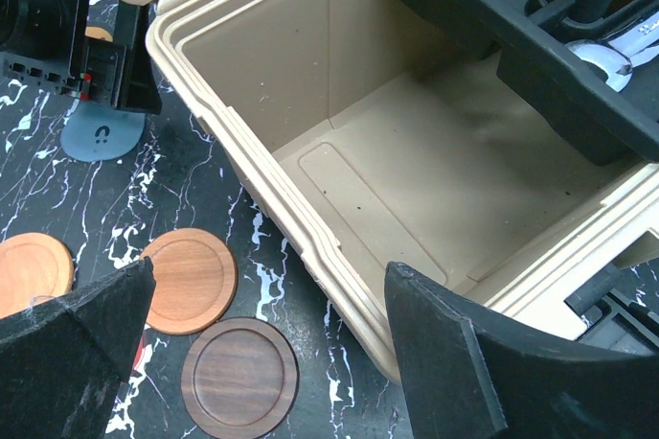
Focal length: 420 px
is the tan case @ <403, 165> on the left or right of the robot's hand in this shot?
A) left
B) right
B)
State whether the gripper appears to the left or right of the marked orange coaster @ <194, 265> in the photo.
A) left
B) right
B)
In the camera image, which side of the grey-blue coaster @ <102, 133> is the hand on: right or left?
A) right
B) left
A)
To land on the tan case @ <403, 165>, should the marked orange coaster @ <194, 265> move up or down on screen?
A) down
B) up
B)
